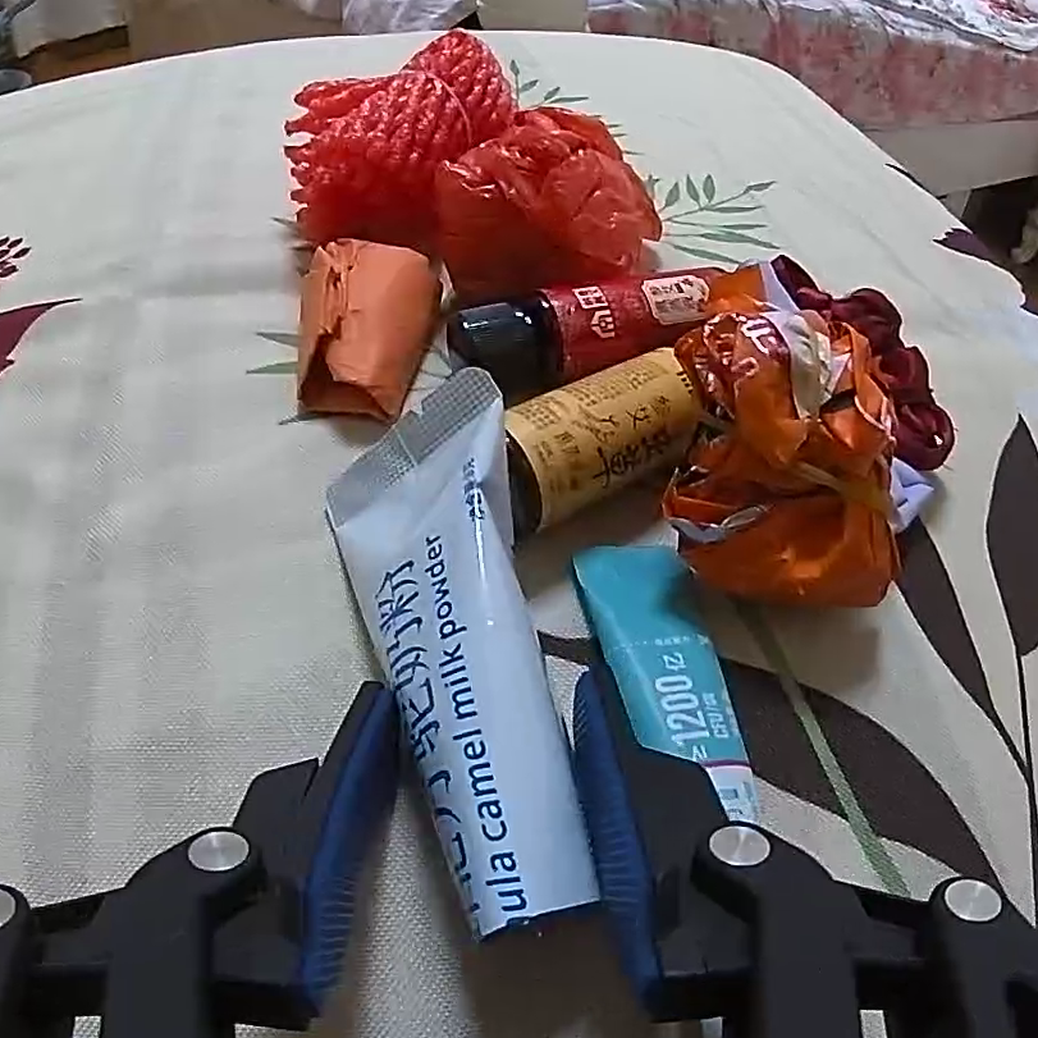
[request] A gripper sweeps horizontally across the image from the left edge to the right edge. Which does it pass first, the teal tube or the white camel milk powder sachet seen at <461, 659>?
[reply] The white camel milk powder sachet.
[request] If the white camel milk powder sachet seen at <461, 659> and the teal tube exchange spots in this image, where does the white camel milk powder sachet seen at <461, 659> sit relative to the teal tube, right or left?
[reply] Right.
[request] Pulling a string tight with the crumpled orange paper wrapper as the anchor and the red label seen at <589, 320> as the far end, which way does it stretch in the image, right or left?
[reply] Right.
[request] With image x growing to the right, if the target is the crumpled orange paper wrapper and the gripper is at the tan label seen at <602, 442>, is the error (target x minus gripper x) positive or negative?
[reply] Negative.
[request] Using a heat-style depth colormap where near is light and far is dark, would the white camel milk powder sachet seen at <461, 659> or the crumpled orange paper wrapper be the lighter patch? Answer the white camel milk powder sachet seen at <461, 659> or the crumpled orange paper wrapper.
[reply] The white camel milk powder sachet.
